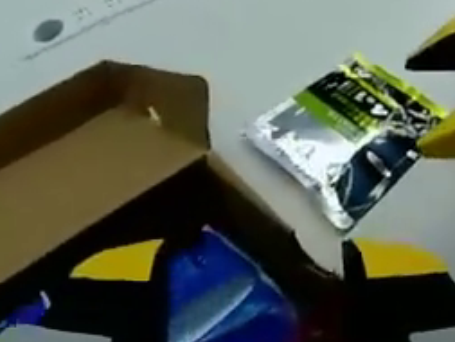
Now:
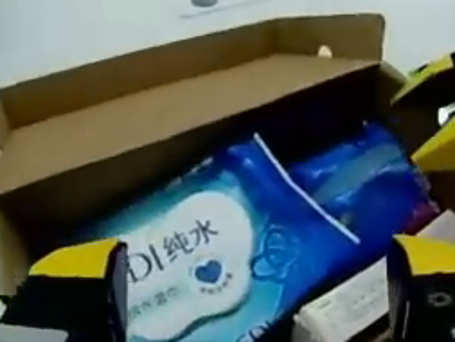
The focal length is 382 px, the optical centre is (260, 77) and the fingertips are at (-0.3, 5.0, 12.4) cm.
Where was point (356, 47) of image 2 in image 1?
[183, 121]
